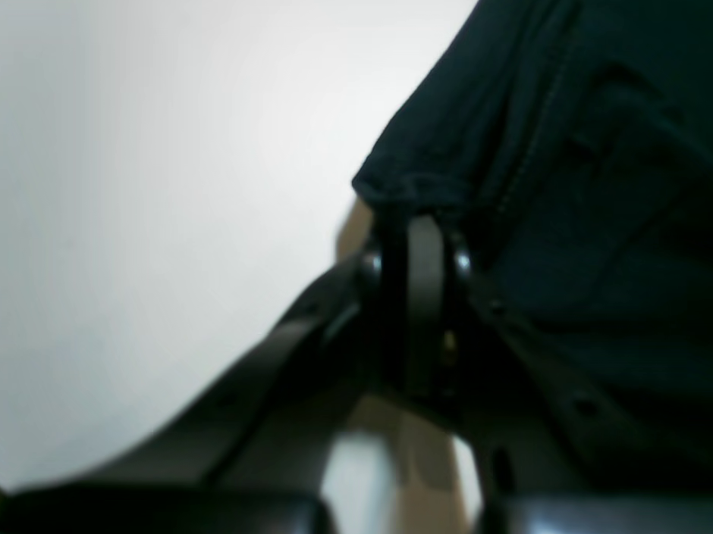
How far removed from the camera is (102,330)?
11.9cm

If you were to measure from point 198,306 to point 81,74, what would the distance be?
96 millimetres

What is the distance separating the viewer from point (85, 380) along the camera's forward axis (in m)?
0.115

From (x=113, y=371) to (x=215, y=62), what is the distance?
104 millimetres

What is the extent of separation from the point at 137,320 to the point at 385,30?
0.126 meters

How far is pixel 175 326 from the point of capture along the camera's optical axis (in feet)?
0.384

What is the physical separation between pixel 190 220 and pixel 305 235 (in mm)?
34

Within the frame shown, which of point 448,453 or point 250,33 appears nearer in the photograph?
point 448,453

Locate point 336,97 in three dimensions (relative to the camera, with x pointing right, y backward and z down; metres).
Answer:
(-0.006, -0.141, -0.057)

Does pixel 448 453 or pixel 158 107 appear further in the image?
pixel 158 107

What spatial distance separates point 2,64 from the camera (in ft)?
0.510

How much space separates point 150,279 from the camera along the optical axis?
122mm

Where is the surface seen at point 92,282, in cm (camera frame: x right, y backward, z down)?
(-7.3, -12.4, 0.5)

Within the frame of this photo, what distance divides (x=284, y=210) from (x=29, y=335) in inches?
2.97

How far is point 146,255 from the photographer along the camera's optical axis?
0.125 m

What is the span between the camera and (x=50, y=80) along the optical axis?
0.151 m

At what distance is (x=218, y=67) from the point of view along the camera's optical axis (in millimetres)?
147

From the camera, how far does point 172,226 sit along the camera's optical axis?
0.419 ft

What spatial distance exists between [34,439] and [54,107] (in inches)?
4.07

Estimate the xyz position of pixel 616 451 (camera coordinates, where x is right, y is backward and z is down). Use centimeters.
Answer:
(3.3, -4.9, 2.4)
